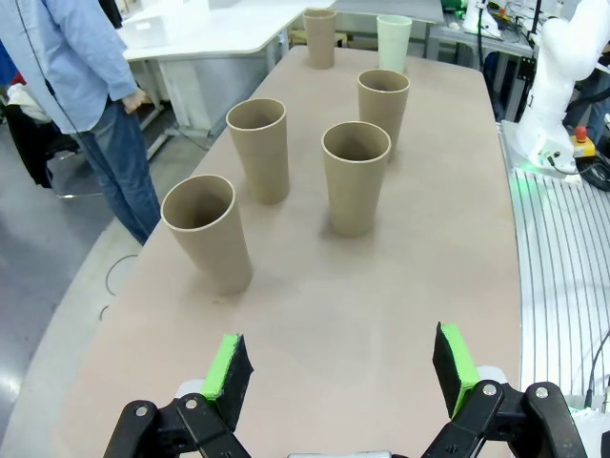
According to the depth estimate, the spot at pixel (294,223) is 0.555 m from the camera.
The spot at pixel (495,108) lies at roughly 2.145 m from the camera.
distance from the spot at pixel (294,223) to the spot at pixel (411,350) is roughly 0.266 m
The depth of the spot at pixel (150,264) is 0.520 m.
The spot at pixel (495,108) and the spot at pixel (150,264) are 2.501 m apart.
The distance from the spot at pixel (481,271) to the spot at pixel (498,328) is 0.095 m.
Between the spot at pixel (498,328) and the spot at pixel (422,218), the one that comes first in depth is the spot at pixel (498,328).
